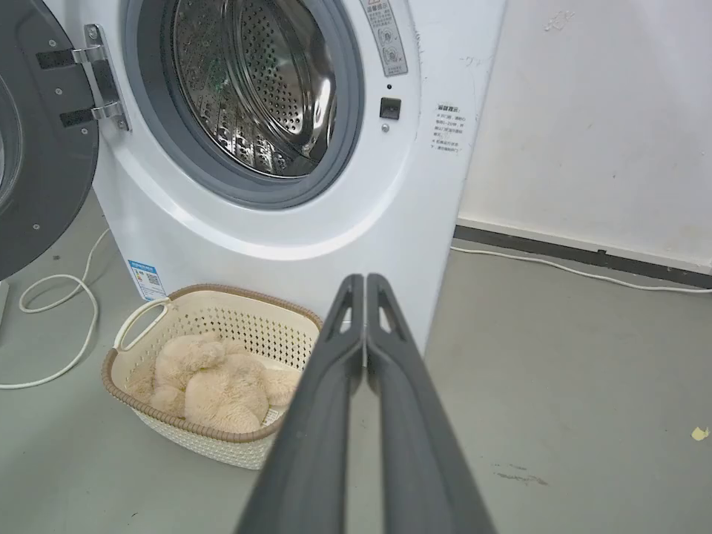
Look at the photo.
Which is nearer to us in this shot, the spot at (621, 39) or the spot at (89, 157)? Of the spot at (89, 157) and the spot at (621, 39), the one nearer the lens is the spot at (89, 157).
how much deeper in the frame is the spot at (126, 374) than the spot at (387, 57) Along the optical axis, the spot at (126, 374) is offset behind the spot at (387, 57) by 17.5 centimetres.
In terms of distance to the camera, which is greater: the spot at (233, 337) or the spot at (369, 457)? For the spot at (233, 337) versus the spot at (369, 457), the deeper object is the spot at (233, 337).
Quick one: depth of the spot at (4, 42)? The depth of the spot at (4, 42) is 39.2 centimetres.
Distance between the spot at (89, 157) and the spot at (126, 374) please The direct distance between the spot at (89, 157) and the spot at (126, 374) works out to 32.4 centimetres.
